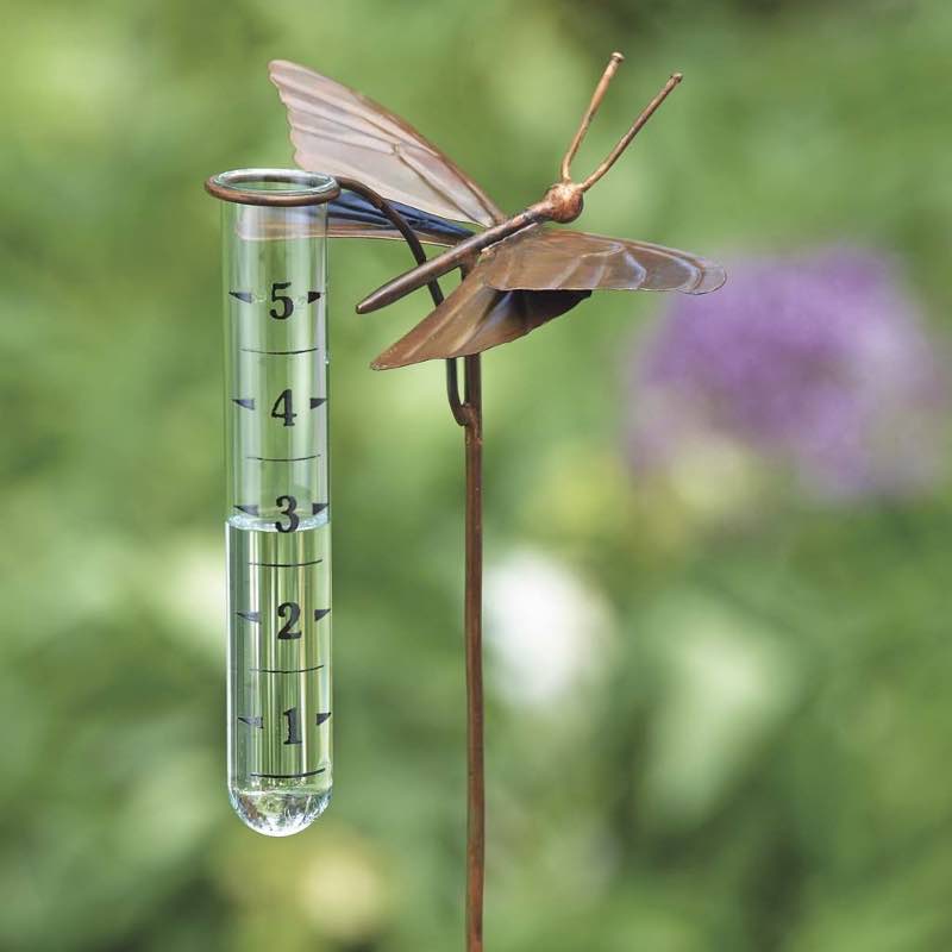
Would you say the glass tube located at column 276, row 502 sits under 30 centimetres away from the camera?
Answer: No
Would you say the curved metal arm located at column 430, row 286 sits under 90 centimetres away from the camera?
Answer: Yes
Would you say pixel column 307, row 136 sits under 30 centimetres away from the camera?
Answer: No
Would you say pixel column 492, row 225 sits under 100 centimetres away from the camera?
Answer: Yes
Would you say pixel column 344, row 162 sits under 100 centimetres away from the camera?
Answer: Yes
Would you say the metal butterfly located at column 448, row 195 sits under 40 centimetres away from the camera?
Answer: No
